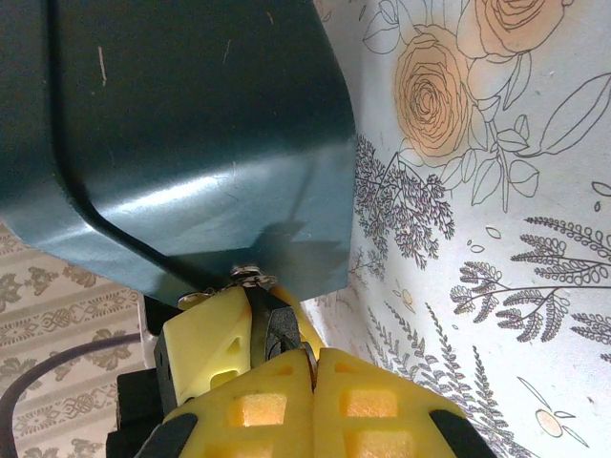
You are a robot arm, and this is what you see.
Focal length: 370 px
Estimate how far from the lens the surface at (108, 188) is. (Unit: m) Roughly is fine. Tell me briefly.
0.07 m from the camera.
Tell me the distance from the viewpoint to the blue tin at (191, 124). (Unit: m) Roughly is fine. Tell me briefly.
Looks like 0.07 m.
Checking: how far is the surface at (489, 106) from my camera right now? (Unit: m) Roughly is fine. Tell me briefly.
Maybe 0.10 m.
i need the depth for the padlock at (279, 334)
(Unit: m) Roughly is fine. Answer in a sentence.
It's about 0.12 m away.
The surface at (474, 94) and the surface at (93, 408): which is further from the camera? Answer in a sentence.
It would be the surface at (93, 408).
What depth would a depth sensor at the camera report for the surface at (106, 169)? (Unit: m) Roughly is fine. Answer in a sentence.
I'd estimate 0.07 m.
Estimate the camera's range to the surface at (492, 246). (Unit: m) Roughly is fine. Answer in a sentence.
The depth is 0.11 m.
